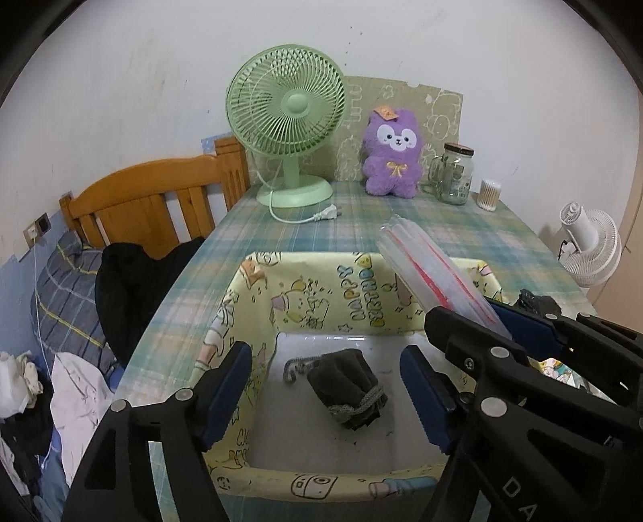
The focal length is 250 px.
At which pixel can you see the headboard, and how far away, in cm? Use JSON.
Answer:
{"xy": [153, 193], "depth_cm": 59.6}

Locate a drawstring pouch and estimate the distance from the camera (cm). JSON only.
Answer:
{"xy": [346, 386], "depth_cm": 15.0}

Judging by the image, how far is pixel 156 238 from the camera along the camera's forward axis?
0.707 m

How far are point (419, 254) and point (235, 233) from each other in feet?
1.164

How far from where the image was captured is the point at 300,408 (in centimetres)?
17.7

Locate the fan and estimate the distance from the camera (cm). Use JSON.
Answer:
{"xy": [287, 109], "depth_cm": 31.8}

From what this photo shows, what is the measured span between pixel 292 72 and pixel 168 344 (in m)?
0.427

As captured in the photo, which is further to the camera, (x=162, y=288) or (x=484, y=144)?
(x=162, y=288)

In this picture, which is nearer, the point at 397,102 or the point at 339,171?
the point at 397,102

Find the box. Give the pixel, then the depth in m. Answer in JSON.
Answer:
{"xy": [257, 305], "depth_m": 0.183}

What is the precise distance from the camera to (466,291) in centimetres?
10.6

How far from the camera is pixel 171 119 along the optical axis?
47.3 cm

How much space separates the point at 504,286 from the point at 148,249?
101.3cm

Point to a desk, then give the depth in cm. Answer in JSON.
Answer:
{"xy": [442, 233], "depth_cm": 39.8}

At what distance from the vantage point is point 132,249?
1.874 ft

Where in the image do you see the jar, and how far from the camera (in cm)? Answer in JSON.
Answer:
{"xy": [456, 173], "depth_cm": 45.8}

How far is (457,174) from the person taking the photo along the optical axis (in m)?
0.460

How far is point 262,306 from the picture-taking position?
0.190m

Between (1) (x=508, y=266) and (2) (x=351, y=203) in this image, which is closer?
(1) (x=508, y=266)

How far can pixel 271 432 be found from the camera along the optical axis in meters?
0.161

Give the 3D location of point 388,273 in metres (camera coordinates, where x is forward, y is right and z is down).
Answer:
(0.181, 0.048, -0.006)

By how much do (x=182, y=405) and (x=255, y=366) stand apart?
10.9 cm

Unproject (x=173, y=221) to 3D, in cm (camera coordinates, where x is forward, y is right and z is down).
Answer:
(68.2, -48.9, -19.2)
